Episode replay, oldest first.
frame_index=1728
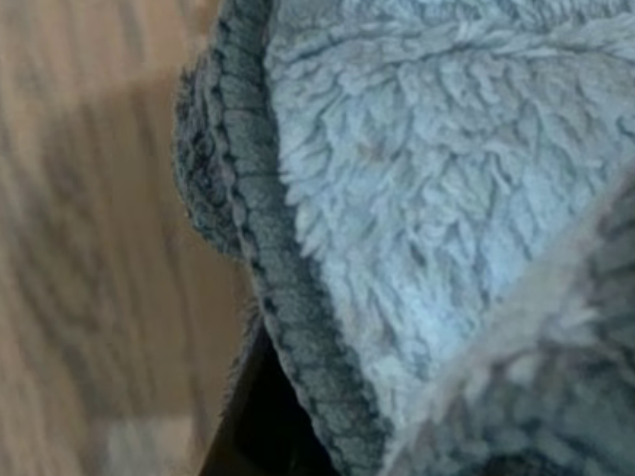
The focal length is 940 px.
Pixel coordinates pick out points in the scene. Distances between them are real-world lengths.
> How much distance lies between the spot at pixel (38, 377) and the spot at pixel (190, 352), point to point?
~3.5 cm
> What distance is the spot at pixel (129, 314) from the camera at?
~20.8 cm
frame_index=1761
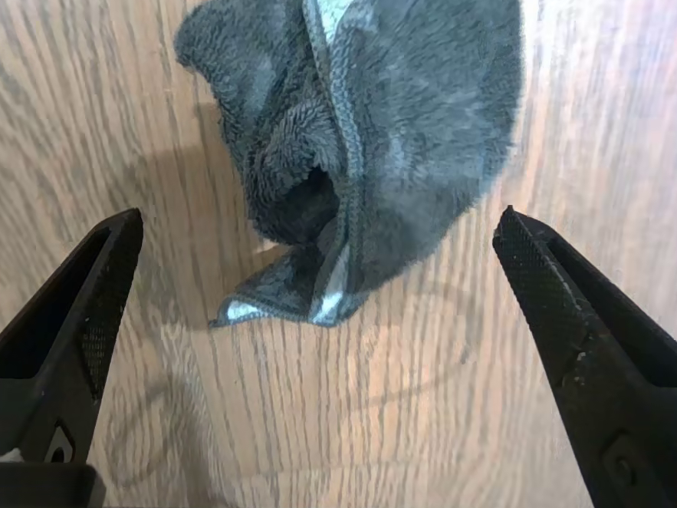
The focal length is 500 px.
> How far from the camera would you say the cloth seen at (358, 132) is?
~15.1 cm
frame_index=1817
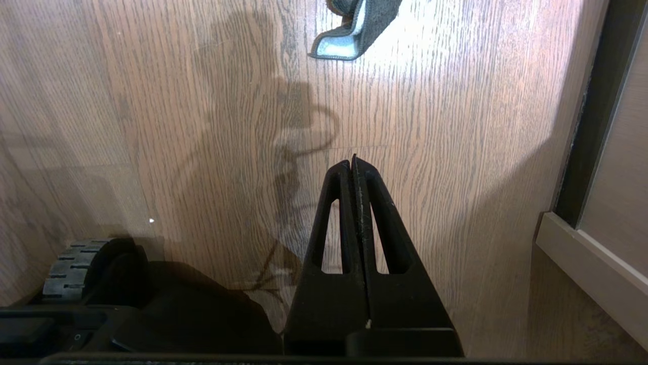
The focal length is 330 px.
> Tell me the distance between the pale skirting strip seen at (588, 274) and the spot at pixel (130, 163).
~63.2 cm
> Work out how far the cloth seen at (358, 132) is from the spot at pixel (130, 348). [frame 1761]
~17.1 cm
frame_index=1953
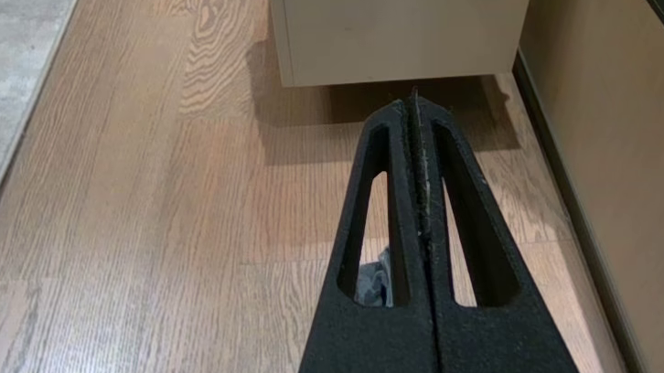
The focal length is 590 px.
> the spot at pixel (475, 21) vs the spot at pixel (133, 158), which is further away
The spot at pixel (133, 158)
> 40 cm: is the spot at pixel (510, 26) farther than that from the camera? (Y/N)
Y
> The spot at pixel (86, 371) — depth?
~79.2 cm
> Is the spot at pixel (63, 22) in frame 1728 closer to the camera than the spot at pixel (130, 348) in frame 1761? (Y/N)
Y
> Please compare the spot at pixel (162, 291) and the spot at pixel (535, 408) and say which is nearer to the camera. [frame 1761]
The spot at pixel (162, 291)
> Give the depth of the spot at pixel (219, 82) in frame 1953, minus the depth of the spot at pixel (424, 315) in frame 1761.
86.1 cm
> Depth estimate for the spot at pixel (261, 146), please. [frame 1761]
~18.9 cm
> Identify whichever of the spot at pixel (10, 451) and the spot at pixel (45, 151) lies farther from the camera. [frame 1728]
The spot at pixel (10, 451)
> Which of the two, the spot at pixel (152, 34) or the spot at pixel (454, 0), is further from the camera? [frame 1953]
The spot at pixel (152, 34)
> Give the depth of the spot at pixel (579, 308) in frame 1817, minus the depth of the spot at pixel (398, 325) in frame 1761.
31.3 cm
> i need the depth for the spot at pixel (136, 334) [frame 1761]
~24.4 cm
